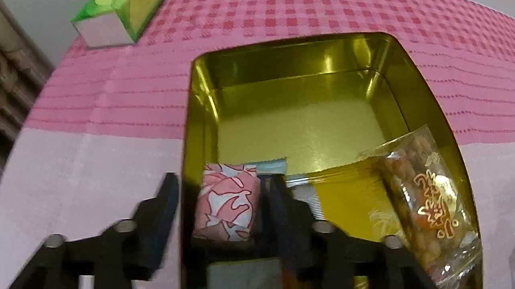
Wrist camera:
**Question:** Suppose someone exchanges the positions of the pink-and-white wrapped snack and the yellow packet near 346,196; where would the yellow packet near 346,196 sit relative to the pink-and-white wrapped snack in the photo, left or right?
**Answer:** left

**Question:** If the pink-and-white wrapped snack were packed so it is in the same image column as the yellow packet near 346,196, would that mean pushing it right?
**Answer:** yes

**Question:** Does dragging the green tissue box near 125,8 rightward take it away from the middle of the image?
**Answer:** no

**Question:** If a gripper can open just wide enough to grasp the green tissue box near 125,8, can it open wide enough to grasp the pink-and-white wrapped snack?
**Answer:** yes

